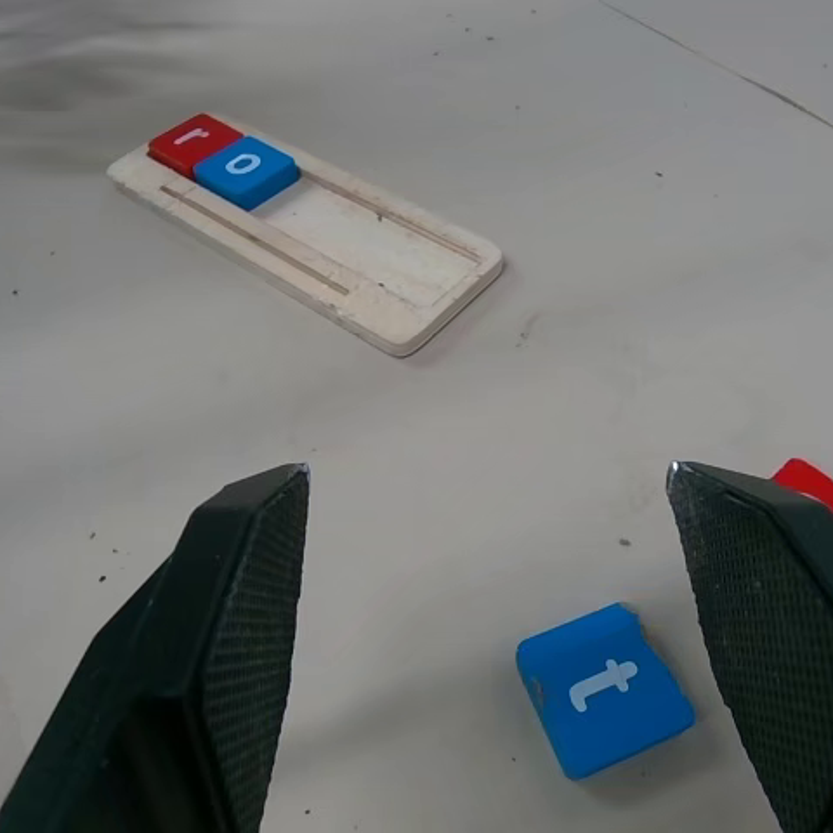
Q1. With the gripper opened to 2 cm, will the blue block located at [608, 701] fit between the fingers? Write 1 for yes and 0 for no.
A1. 0

